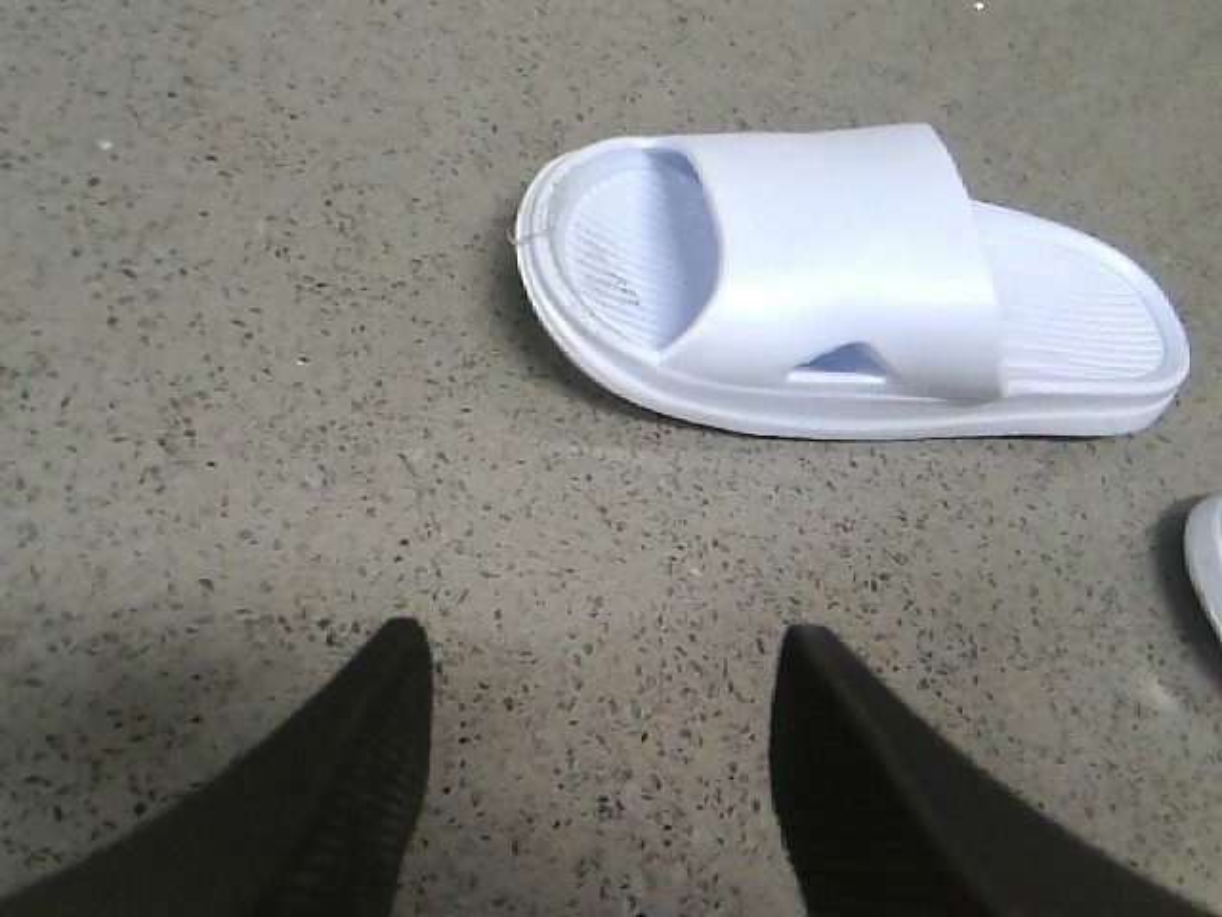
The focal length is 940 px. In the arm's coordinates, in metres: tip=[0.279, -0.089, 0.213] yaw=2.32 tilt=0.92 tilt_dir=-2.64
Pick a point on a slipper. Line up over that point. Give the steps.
Slipper: at (770, 285)
Where the gripper would land: (440, 801)
Gap right in the picture ≈ 0.063 m
Gap up in the picture ≈ 0.122 m
Picture right, in the arm's axes = (cos(yaw), sin(yaw)) = (cos(2.32), sin(2.32)) = (-0.681, 0.732)
Picture up, in the arm's axes = (-sin(yaw), cos(yaw)) = (-0.732, -0.681)
Move = gap right × picture right + gap up × picture up = 0.063 × (-0.681, 0.732) + 0.122 × (-0.732, -0.681) = (-0.132, -0.037) m
Target = tip + move = (0.279, -0.089) + (-0.132, -0.037) = (0.147, -0.126) m
Distance to move = √((-0.132)² + (-0.037)²) = 0.137 m
Already lined up (within 0.02 m)? 0.137 ≥ 0.02, so no
